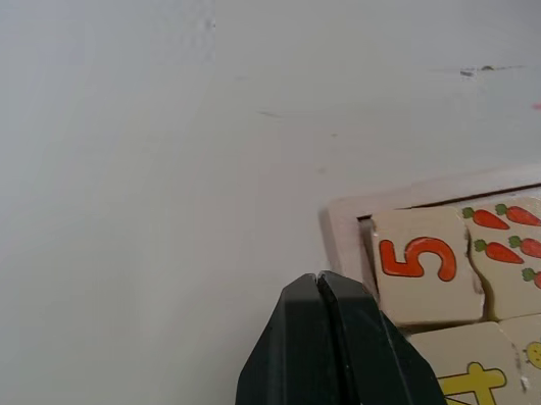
10 mm of clearance, enough for the tile at pixel (420, 244)?
A: Yes
B: No
B
